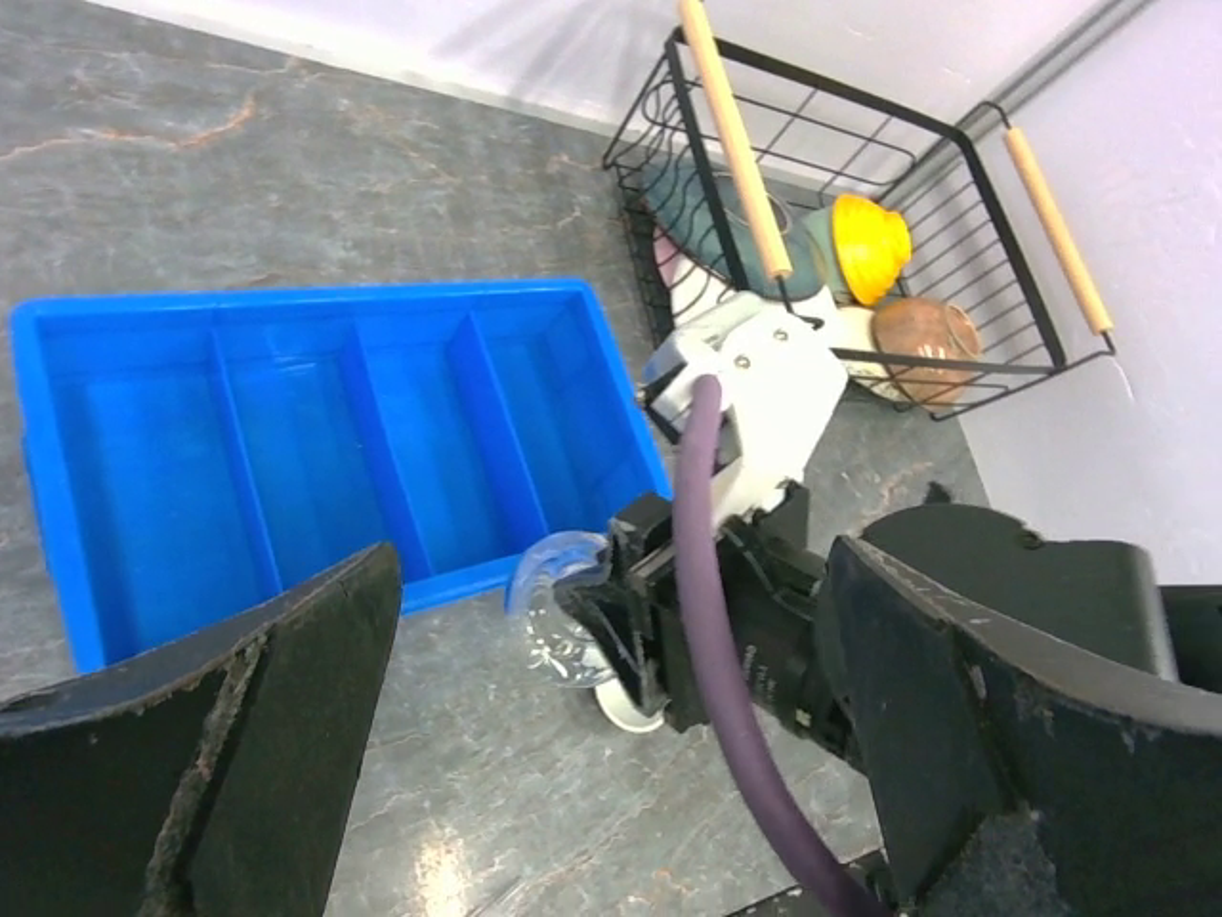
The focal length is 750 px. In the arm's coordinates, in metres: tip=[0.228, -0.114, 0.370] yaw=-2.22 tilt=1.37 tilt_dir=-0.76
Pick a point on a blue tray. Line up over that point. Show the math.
Blue tray: pixel (226, 440)
Where the gripper would land: (312, 735)
Offset right in the picture: about -0.081 m
Offset up in the picture: about 0.167 m
Picture right, in the arm's axes = (cos(yaw), sin(yaw)) = (cos(-2.22), sin(-2.22)) = (-0.605, -0.797)
Picture up, in the arm's axes = (-sin(yaw), cos(yaw)) = (0.797, -0.605)
Move = offset right * picture right + offset up * picture up = -0.081 * (-0.605, -0.797) + 0.167 * (0.797, -0.605) = (0.182, -0.036) m
New position = tip + move = (0.228, -0.114) + (0.182, -0.036) = (0.410, -0.150) m
Length of the move = sqrt(0.182^2 + (-0.036)^2) = 0.186 m
Lined up to begin with (within 0.02 m)? 0.186 >= 0.02, so no
